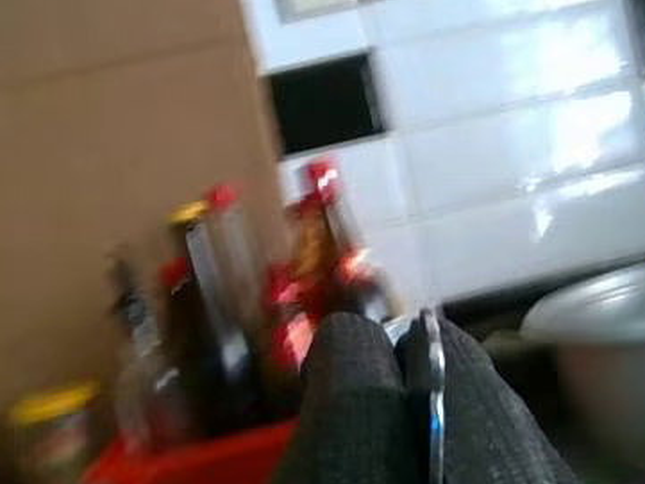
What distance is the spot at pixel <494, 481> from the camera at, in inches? Around 2.4 inches
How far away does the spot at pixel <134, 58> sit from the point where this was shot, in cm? Around 79.3 centimetres
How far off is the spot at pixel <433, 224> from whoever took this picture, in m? Around 0.812 metres
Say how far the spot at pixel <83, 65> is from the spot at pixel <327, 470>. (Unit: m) Around 0.805 metres
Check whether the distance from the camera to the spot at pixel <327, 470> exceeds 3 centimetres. Yes
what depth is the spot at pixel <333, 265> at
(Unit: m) Around 0.612 metres
